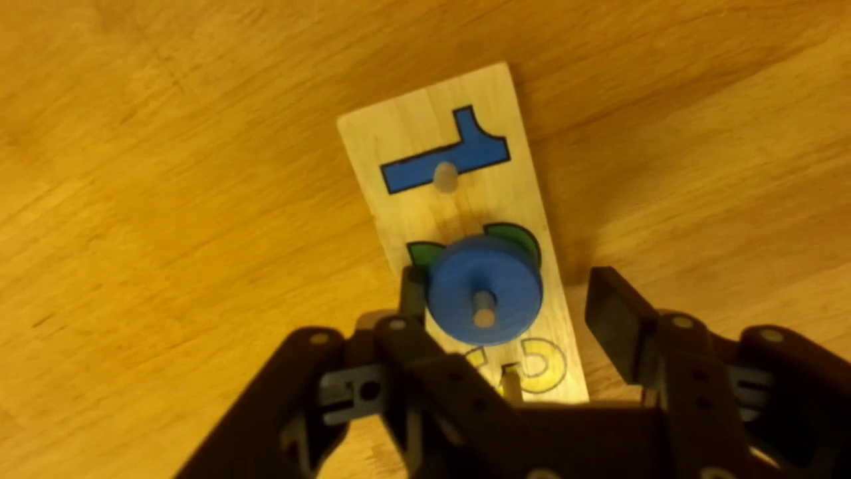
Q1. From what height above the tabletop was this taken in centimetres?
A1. The camera is 16.1 cm above the tabletop.

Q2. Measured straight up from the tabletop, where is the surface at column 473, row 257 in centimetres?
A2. The surface at column 473, row 257 is 1.8 cm above the tabletop.

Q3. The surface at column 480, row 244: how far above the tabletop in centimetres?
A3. Measured up from the tabletop, the surface at column 480, row 244 is at 1.5 cm.

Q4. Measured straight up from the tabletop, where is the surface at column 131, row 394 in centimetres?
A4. The surface at column 131, row 394 is 0.0 cm above the tabletop.

